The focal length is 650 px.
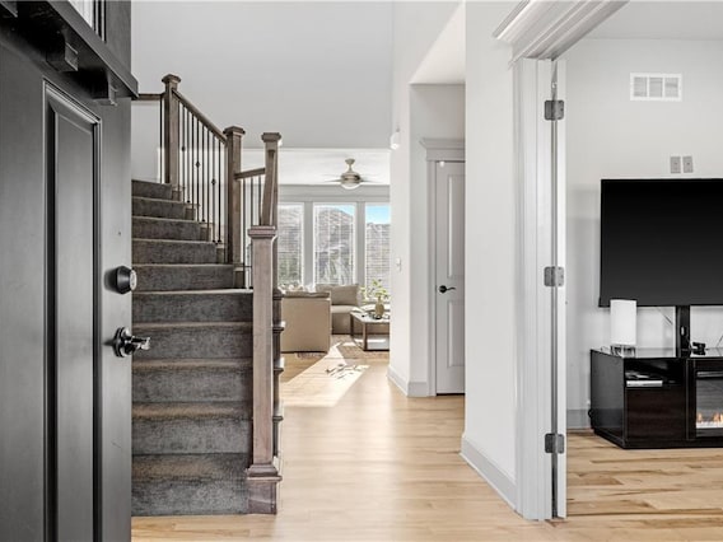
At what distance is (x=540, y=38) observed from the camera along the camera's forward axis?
2791 millimetres

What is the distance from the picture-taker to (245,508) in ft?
9.91

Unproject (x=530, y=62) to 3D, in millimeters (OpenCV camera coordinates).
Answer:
(779, -961, 2986)

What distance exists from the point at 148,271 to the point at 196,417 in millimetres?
1633

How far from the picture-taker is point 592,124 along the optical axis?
469 cm

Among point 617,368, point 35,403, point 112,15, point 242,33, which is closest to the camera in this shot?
point 35,403

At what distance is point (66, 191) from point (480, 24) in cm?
302

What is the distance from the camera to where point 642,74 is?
4.72 m

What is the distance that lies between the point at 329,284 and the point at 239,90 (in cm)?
520

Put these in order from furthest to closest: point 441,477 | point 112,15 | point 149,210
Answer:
point 149,210
point 441,477
point 112,15

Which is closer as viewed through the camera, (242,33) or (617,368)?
(617,368)

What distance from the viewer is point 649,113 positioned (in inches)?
186

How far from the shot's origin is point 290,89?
7.56m

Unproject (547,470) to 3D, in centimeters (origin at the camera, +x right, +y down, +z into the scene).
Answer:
(85, 91, 296)

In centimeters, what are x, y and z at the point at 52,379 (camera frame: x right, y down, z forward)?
(-56, 20, 116)

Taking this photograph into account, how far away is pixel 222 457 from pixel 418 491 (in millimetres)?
1010

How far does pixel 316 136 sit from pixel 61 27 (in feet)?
22.1

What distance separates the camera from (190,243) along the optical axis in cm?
521

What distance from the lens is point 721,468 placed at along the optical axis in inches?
148

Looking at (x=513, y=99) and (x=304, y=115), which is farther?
(x=304, y=115)

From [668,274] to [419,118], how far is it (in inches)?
101

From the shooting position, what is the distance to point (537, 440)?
9.72 feet

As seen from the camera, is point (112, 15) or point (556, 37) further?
point (556, 37)
